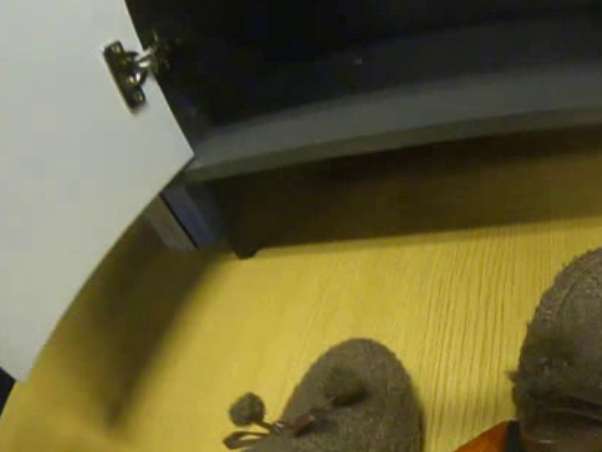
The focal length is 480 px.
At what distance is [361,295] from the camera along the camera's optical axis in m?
0.359

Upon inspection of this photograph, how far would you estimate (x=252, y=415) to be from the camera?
0.771 feet

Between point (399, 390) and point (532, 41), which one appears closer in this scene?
point (399, 390)

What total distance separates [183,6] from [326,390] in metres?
0.381

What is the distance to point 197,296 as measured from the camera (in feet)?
1.513

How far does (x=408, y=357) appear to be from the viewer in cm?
29.3

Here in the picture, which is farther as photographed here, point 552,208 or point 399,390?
point 552,208

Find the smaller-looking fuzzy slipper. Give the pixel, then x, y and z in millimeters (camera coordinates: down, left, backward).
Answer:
(336, 436), at (110, -7, -205)

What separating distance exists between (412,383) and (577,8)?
0.475 m

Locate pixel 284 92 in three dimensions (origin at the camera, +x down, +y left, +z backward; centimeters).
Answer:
(-14.7, 2.5, -46.2)

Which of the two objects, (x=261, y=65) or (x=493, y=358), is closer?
(x=493, y=358)

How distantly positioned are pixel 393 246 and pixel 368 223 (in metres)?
0.050

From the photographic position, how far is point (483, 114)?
0.272 meters

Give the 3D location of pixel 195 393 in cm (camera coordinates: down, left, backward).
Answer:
(14.5, 9.9, -35.8)

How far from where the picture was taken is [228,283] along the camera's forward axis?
1.491 ft

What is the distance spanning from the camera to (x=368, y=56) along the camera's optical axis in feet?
1.543

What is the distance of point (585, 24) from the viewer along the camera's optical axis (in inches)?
14.25

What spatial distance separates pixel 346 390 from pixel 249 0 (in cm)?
48.0
